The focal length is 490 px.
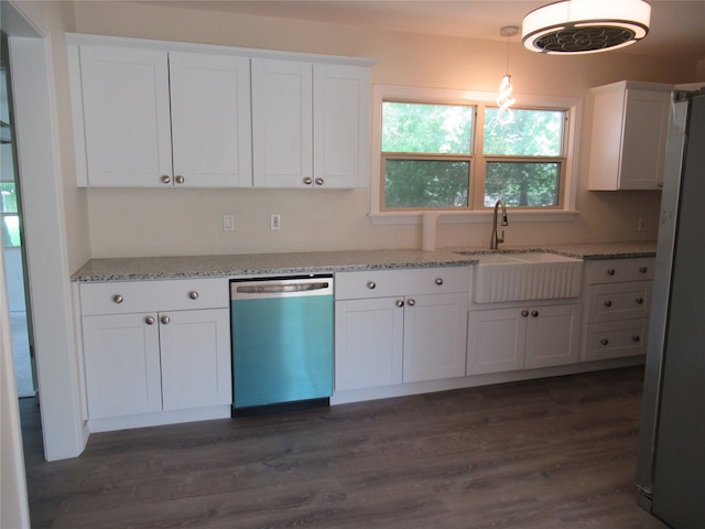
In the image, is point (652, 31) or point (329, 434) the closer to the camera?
point (329, 434)

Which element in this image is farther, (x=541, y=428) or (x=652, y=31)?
(x=652, y=31)

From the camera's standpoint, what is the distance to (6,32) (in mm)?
2066

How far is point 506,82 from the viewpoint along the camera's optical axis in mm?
3287

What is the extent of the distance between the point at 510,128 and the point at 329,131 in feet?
5.28

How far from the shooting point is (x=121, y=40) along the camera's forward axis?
2.59m

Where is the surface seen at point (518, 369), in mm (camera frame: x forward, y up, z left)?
(3361, -726, -1144)

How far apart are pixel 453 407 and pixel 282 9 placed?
2.67 meters

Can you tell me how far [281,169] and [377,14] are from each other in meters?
1.17

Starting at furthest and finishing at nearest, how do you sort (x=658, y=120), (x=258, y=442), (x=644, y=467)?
(x=658, y=120) > (x=258, y=442) > (x=644, y=467)

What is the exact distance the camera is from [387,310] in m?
3.00

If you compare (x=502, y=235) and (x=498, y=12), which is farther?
(x=502, y=235)

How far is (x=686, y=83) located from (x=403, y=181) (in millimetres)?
2701

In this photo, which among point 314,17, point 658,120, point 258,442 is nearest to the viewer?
point 258,442

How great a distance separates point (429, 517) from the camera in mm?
2018

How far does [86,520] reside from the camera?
1.98 metres

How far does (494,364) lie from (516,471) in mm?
1000

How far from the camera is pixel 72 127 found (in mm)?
2594

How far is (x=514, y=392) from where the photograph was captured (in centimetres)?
326

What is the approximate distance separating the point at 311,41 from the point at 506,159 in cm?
171

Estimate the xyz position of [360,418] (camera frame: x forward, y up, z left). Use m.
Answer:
(2.88, -0.91, -0.05)

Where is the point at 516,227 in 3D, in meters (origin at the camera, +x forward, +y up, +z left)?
(3.90, 0.30, -1.31)

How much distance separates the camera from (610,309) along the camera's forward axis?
11.6ft
